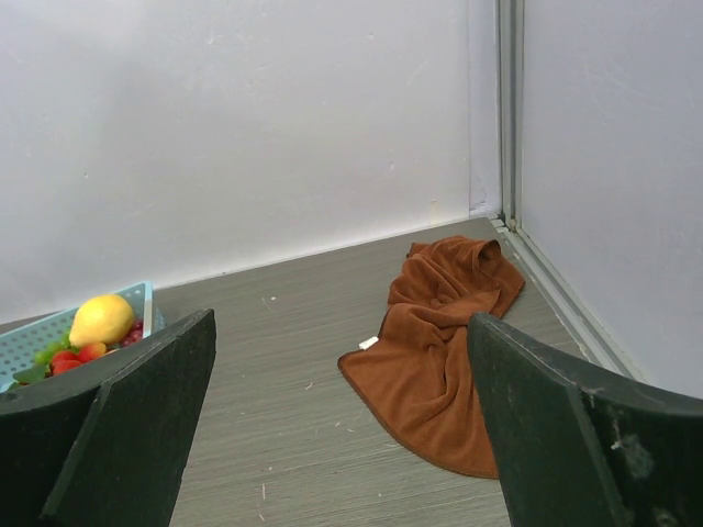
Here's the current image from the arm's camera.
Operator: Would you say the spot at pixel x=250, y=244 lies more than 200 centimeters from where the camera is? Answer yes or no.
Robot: no
